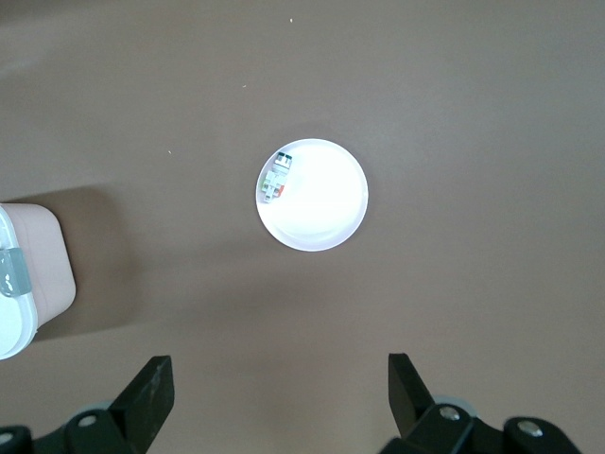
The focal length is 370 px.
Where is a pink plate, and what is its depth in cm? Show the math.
Position in the image: (325, 209)
Edge pixels: (255, 195), (368, 195)
Apparent size = 368 - 255 = 113 px
True size ≈ 18.5 cm
Depth = focal length · true size / apparent size = 370 · 18.5 / 113 = 60.6 cm
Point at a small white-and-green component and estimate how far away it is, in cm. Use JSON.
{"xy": [277, 176], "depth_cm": 58.3}
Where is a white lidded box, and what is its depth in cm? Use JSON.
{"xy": [27, 273], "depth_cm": 50.4}
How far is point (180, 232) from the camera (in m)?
0.63
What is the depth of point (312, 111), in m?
0.60
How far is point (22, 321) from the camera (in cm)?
50.2
